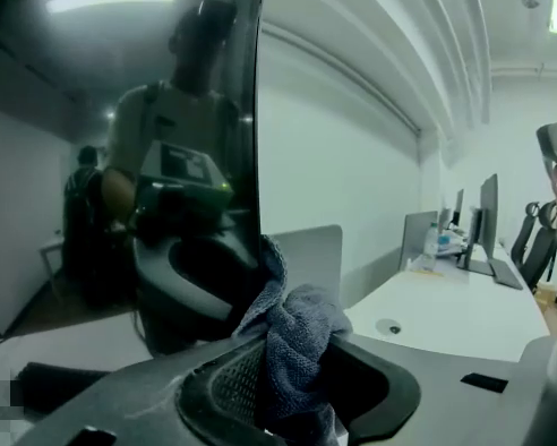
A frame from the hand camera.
the cloth seen at (306,383) ↔ the spot at pixel (297,382) distance - 5 mm.
depth of the cloth seen at (306,383) - 68 mm.
the spot at pixel (391,202) z distance from camera - 1037 mm.
the spot at pixel (392,293) camera distance - 470 mm.
farther from lens, the spot at pixel (352,140) or the spot at pixel (297,382) - The spot at pixel (352,140).
the spot at pixel (294,254) depth - 265 mm.
